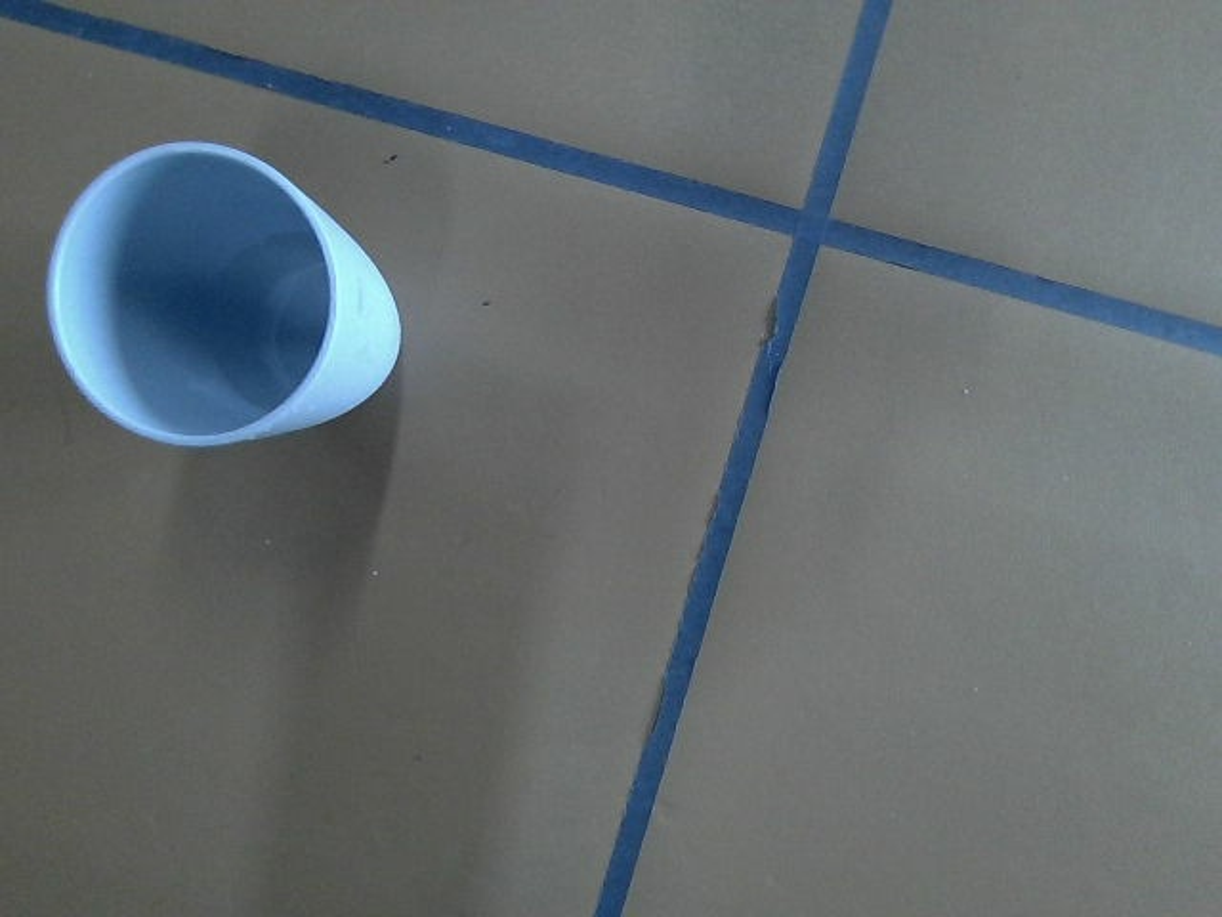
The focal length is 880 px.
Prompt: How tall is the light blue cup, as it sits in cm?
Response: The light blue cup rises 10.5 centimetres from the floor.

